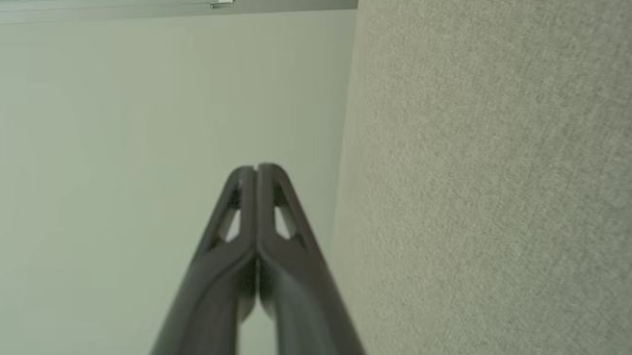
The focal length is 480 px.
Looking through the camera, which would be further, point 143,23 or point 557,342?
point 143,23

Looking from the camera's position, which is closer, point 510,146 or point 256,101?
point 510,146

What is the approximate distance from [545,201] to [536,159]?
17mm

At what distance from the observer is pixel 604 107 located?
17.4cm

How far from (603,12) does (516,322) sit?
0.446 feet

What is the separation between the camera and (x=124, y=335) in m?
1.026

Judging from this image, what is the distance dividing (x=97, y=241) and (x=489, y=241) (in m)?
0.808

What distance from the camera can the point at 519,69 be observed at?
209mm

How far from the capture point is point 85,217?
0.833 meters

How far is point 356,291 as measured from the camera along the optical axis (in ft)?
1.532

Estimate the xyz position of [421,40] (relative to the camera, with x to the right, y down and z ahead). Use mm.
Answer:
(63, -82, 291)

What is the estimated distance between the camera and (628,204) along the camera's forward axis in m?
0.171

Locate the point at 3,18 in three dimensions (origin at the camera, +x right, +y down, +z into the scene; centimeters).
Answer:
(-44.5, -22.7, 60.5)

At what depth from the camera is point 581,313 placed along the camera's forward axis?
197mm

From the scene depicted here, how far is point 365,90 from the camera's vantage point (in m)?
0.400

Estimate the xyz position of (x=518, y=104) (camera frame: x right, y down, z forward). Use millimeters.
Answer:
(85, -31, 213)

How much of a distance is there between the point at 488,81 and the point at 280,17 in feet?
1.797

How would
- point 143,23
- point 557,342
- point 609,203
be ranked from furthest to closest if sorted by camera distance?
1. point 143,23
2. point 557,342
3. point 609,203

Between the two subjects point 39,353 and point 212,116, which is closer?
point 212,116

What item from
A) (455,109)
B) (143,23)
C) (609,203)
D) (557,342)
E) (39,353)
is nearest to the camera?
(609,203)

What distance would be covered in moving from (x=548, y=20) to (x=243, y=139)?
66.9 centimetres

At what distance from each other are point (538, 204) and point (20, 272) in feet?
3.093

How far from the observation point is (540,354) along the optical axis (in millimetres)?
221
